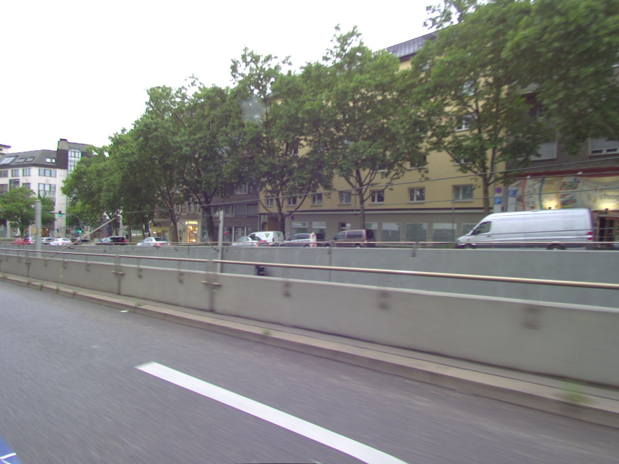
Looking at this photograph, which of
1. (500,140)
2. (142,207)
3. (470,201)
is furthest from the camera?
(142,207)

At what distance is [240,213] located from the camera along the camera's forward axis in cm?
5155

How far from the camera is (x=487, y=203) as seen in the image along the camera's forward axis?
3158 centimetres

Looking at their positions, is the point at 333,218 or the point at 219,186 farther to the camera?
the point at 219,186

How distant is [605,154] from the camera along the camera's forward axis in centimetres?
2723

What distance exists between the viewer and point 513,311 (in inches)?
463

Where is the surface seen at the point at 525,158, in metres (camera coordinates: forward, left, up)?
(26.18, -13.99, 4.68)

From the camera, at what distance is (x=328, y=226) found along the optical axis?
41.7 metres

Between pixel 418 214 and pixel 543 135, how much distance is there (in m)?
12.0

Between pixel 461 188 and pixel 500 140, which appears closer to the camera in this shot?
pixel 500 140

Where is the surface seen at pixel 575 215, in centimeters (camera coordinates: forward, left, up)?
(2077, -1359, 80)

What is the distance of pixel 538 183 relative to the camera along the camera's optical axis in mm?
29465

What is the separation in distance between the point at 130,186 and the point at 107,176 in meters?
8.15

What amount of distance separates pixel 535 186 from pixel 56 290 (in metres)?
30.8

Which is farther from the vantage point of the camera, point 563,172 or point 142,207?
point 142,207

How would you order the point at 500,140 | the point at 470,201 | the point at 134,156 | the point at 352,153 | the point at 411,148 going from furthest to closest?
the point at 134,156, the point at 470,201, the point at 352,153, the point at 411,148, the point at 500,140

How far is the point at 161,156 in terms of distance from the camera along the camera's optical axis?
140ft

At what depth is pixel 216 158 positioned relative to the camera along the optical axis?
41111 mm

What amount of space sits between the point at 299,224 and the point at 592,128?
29.3 meters

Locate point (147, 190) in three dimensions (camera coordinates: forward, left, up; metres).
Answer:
(48.48, 20.94, 5.22)

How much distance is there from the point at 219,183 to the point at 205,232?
21.5 meters

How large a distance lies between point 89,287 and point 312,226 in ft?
112

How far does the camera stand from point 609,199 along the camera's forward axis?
26.9m
